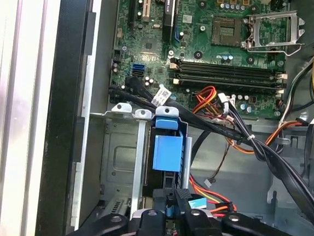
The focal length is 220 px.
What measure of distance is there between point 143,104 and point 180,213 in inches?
5.67

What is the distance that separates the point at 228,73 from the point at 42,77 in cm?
27.3

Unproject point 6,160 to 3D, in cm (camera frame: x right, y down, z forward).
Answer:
(-22.5, 6.3, 32.1)

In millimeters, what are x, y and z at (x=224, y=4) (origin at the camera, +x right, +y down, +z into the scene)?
(98, -165, 311)

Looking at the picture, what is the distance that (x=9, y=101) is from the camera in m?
0.324

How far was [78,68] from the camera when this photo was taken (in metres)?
0.149

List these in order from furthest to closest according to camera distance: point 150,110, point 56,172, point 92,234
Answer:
point 150,110, point 56,172, point 92,234

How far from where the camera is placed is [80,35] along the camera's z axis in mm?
149

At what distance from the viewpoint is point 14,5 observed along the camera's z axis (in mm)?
327

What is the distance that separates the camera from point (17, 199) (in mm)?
320

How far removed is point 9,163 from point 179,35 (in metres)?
0.311

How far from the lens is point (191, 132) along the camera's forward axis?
0.323 m

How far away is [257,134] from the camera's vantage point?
0.314 meters

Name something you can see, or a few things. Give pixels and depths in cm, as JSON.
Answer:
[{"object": "grey cage", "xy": [119, 157], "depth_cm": 31.7}]

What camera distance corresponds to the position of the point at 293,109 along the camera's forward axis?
1.034 ft

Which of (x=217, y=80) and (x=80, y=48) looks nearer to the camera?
(x=80, y=48)

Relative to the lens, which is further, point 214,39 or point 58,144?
point 214,39

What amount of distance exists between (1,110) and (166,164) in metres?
0.293
